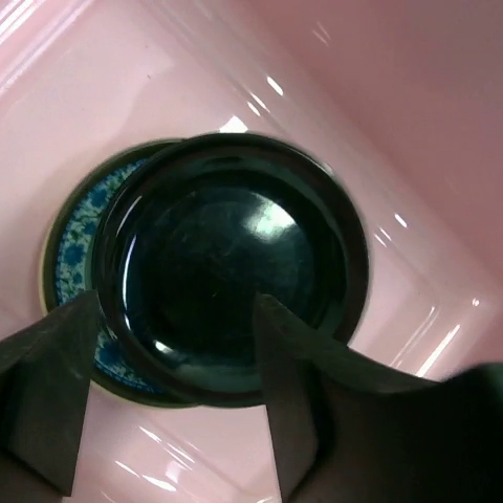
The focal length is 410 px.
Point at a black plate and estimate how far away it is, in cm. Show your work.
Location: (226, 217)
Edge pixels: (119, 340), (339, 186)
Apparent size = √((339 - 119)² + (340 - 186)²) = 269 px
Physical size ≈ 13.1 cm
Distance from the camera = focal length · physical size / apparent size = 410 · 13.1 / 269 = 20.0 cm
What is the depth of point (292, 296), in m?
0.216
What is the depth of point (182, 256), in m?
0.215
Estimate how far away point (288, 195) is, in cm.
20.4
